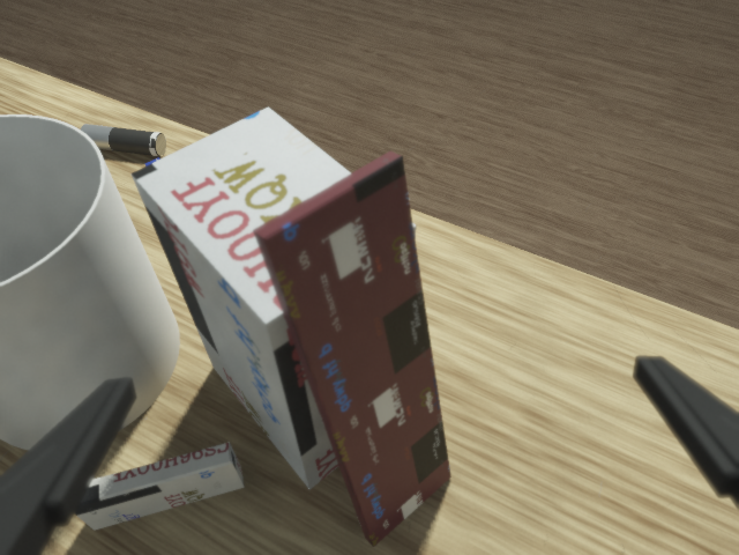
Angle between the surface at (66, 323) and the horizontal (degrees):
90
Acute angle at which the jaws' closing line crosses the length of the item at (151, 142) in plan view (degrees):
13
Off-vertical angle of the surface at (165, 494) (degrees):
0
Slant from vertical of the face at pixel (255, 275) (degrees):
90
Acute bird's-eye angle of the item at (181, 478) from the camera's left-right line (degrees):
16
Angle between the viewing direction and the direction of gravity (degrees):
39
